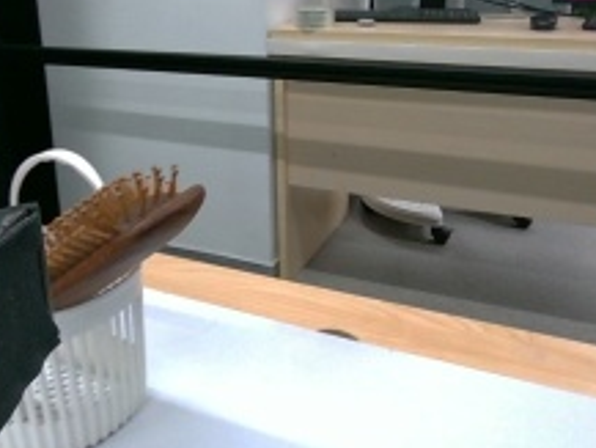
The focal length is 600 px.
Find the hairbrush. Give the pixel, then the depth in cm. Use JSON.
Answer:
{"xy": [122, 234], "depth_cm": 27.5}

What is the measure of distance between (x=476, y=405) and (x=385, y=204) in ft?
5.487

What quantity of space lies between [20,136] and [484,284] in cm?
136.5

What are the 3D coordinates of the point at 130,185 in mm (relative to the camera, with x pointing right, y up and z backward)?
(-88, 20, -311)

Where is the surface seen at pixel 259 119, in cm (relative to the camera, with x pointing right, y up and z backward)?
(-10.2, 27.5, -155.4)

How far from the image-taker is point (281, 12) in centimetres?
150.1

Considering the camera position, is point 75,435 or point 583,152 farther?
point 583,152

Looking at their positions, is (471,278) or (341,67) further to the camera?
(471,278)

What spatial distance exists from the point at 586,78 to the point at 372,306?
0.680 metres

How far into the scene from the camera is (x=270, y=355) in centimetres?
43.8

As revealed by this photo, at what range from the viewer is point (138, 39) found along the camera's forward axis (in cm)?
157.2

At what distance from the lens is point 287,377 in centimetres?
41.6

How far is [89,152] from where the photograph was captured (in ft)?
5.898

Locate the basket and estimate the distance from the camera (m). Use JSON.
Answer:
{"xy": [72, 386], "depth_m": 0.328}

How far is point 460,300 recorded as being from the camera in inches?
65.68

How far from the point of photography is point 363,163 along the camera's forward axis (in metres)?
1.519

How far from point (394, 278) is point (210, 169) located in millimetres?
623

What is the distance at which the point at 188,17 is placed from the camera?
1496mm

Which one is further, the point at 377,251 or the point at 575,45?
the point at 377,251
